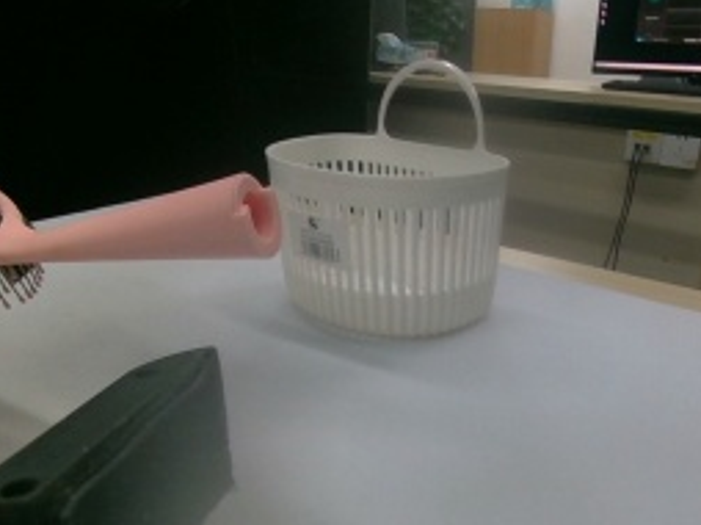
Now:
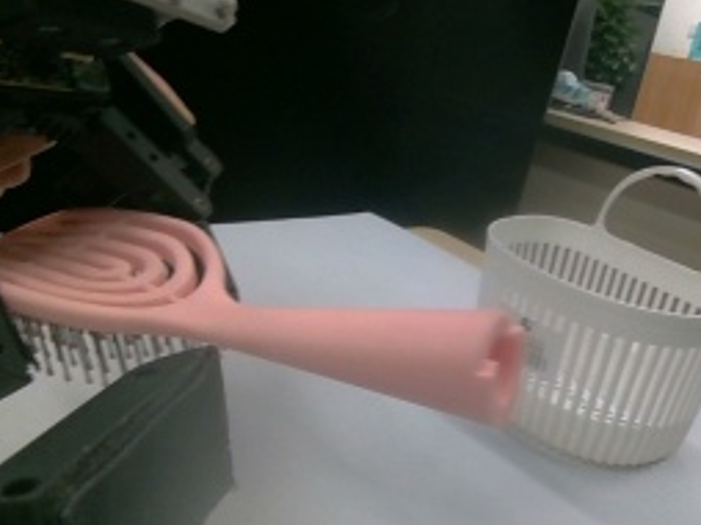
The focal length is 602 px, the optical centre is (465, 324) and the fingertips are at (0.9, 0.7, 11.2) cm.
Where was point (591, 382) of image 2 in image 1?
[384, 261]
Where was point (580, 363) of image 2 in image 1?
[369, 245]
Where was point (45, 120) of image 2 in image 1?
out of view
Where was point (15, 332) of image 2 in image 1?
out of view
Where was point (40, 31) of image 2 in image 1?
out of view
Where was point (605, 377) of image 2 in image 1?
[395, 252]
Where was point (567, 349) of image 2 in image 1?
[353, 235]
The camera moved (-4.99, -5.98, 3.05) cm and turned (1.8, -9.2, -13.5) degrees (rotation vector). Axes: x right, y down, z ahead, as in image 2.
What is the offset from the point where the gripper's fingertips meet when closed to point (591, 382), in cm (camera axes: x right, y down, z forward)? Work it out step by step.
Match in image 1: (384, 261)
Lens distortion: small
Without the rotation = (384, 261) rotated by (-1.8, 9.2, 13.5) degrees = (495, 275)
Shift in y = 275 - 382 = -107 px
Pixels from centre = 275 - 324 = -49 px
Depth = (focal length * move down - pixels from centre * move ahead) / shift = (602 * (-5.98) - (-49) * 3.05) / (-107) = (-3599.96 - (-149.45)) / (-107) = -3450.51 / (-107) = 32.2 cm
Right of the camera = (x - centre x) * depth / focal length = (591 - 465) * 32.2 / 602 = 6.7 cm
Down from the camera = (y - centre y) * depth / focal length = (382 - 324) * 32.2 / 602 = 3.1 cm
From the fingertips = (right, down, depth) - fingertips = (6.7, 3.1, 32.2) - (0.9, 0.7, 11.2) = (5.8, 2.4, 21.0) cm
Between the fingers? no
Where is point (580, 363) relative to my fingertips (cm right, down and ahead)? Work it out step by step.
Match in image 1: (369, 245)
Lens distortion: small
Without the rotation = (369, 245) rotated by (-1.8, 9.2, 13.5) degrees = (484, 256)
Shift in y = 256 - 363 = -107 px
Pixels from centre = 256 - 324 = -68 px
Depth = (focal length * move down - pixels from centre * move ahead) / shift = (602 * (-5.98) - (-68) * 3.05) / (-107) = (-3599.96 - (-207.4)) / (-107) = -3392.56 / (-107) = 31.7 cm
Right of the camera = (x - centre x) * depth / focal length = (580 - 465) * 31.7 / 602 = 6.1 cm
Down from the camera = (y - centre y) * depth / focal length = (363 - 324) * 31.7 / 602 = 2.1 cm
From the fingertips = (right, down, depth) - fingertips = (6.1, 2.1, 31.7) - (0.9, 0.7, 11.2) = (5.2, 1.4, 20.5) cm
Between the fingers? no
